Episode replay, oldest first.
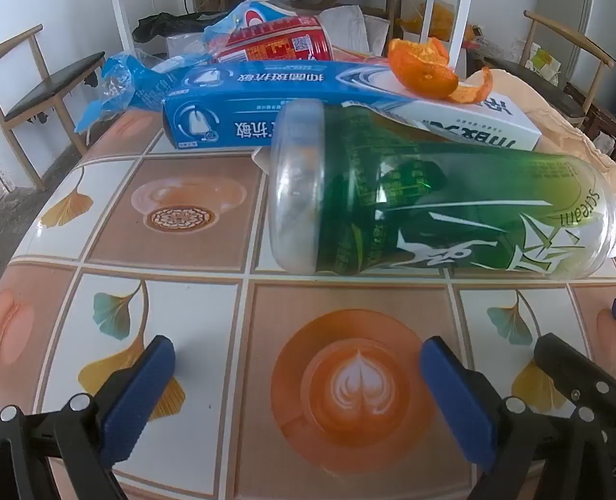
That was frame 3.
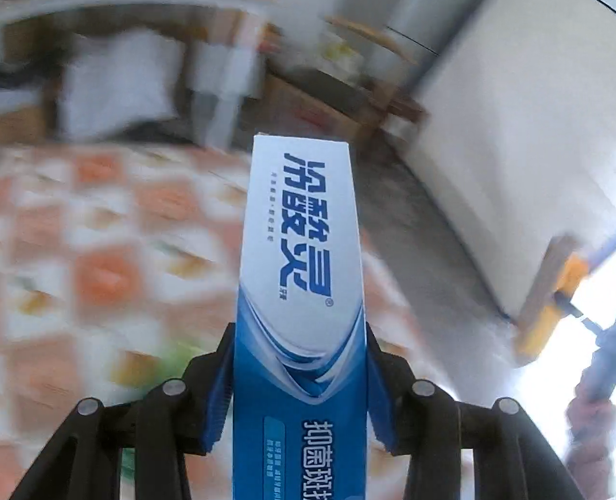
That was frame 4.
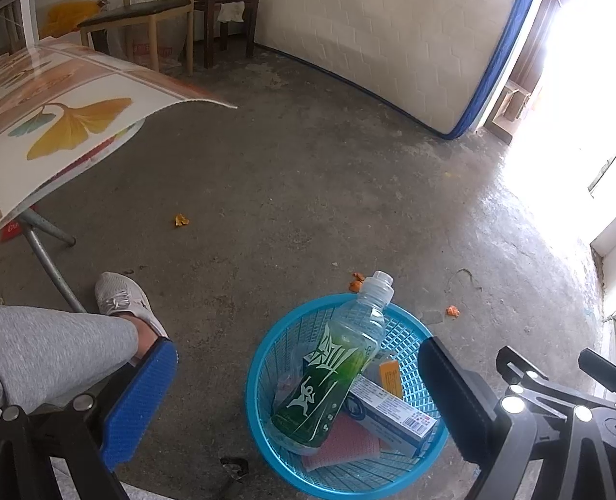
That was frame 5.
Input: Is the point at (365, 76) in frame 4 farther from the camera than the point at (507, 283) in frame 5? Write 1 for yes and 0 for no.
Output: 1
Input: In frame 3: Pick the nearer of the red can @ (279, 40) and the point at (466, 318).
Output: the point at (466, 318)
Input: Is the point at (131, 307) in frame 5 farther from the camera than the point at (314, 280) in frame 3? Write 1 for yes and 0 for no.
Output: 1
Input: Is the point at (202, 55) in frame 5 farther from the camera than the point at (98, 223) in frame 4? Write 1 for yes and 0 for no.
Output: 1
